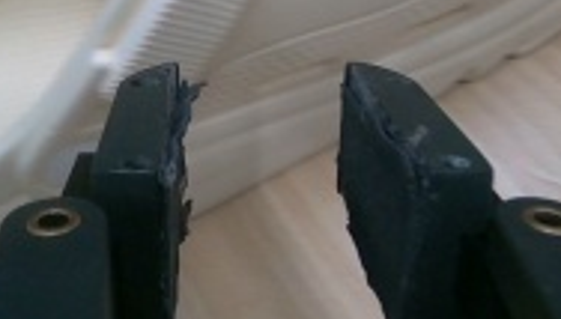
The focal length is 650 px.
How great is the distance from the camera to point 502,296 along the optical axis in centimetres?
7.1

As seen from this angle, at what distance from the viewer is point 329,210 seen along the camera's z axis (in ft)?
0.59

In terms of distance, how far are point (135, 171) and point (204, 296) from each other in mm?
111

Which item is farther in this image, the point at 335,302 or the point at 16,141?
the point at 335,302

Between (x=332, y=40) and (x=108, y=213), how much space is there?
88 millimetres

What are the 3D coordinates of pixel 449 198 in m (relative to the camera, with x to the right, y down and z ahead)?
(0.018, 0.004, 0.075)

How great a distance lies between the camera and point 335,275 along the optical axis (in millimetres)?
172

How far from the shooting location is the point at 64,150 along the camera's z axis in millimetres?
118

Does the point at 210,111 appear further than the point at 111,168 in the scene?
Yes

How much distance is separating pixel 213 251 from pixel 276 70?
0.191 feet

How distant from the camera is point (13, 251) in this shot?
0.06 metres

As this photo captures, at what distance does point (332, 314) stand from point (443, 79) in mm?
68

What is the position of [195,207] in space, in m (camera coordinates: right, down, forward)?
(-0.024, 0.013, 0.179)

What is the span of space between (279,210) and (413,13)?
64mm

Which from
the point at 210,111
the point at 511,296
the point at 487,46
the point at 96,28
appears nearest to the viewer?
the point at 511,296

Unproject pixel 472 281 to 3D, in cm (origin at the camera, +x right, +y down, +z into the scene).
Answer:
(2.2, 1.4, 7.9)

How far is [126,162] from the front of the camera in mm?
71

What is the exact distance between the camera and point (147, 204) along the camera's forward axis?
0.07 metres

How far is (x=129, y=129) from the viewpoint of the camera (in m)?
0.08

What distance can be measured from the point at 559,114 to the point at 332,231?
0.07 meters

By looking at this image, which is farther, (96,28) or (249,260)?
(249,260)

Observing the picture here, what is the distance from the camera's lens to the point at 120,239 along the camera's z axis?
7.1 cm

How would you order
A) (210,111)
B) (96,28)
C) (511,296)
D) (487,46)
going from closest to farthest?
(511,296)
(96,28)
(210,111)
(487,46)
